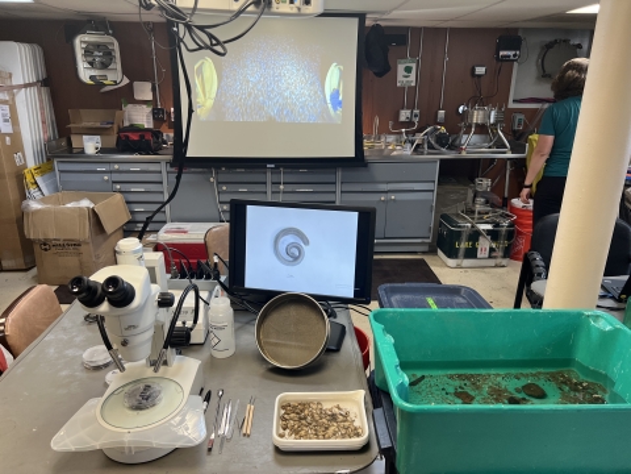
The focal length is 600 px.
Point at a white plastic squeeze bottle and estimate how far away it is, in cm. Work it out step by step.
Location: (221, 325)
Opposite edges: (218, 286), (222, 357)
Apparent size = √((222 - 218)² + (357 - 286)²) = 71 px
True size ≈ 19.5 cm
Distance from the camera = focal length · true size / apparent size = 600 · 19.5 / 71 = 164.8 cm
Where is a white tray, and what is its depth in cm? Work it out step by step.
Location: (326, 402)
Opposite edges: (272, 428), (364, 415)
Apparent size = √((364 - 272)² + (428 - 415)²) = 93 px
True size ≈ 23.0 cm
Distance from the camera = focal length · true size / apparent size = 600 · 23.0 / 93 = 148.4 cm
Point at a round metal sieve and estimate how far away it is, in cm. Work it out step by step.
Location: (292, 331)
Opposite edges: (283, 368), (300, 294)
Apparent size = √((300 - 283)² + (368 - 294)²) = 76 px
True size ≈ 21.1 cm
Distance from the camera = focal length · true size / apparent size = 600 · 21.1 / 76 = 166.6 cm
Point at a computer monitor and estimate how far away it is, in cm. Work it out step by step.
Location: (301, 249)
Opposite edges: (230, 242), (372, 256)
Apparent size = √((372 - 230)² + (256 - 242)²) = 143 px
True size ≈ 42.4 cm
Distance from the camera = focal length · true size / apparent size = 600 · 42.4 / 143 = 177.9 cm
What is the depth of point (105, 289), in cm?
125.1
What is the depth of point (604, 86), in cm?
154.9
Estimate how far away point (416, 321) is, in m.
1.489
